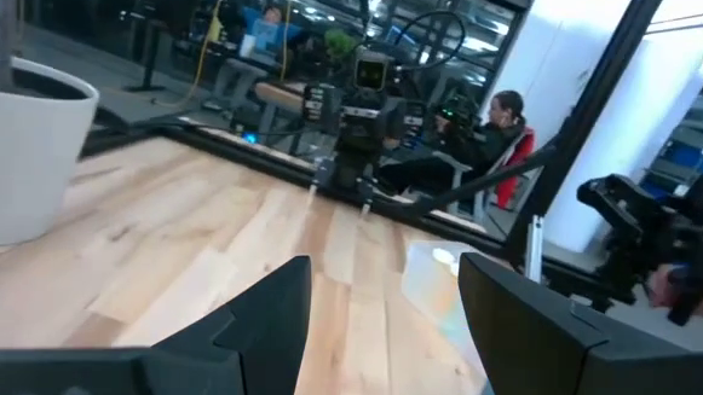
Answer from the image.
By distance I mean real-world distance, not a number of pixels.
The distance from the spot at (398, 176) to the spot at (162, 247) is 76.3 in.
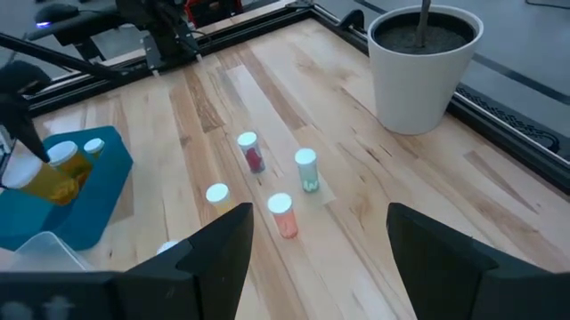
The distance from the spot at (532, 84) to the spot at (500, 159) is 72.1 in.
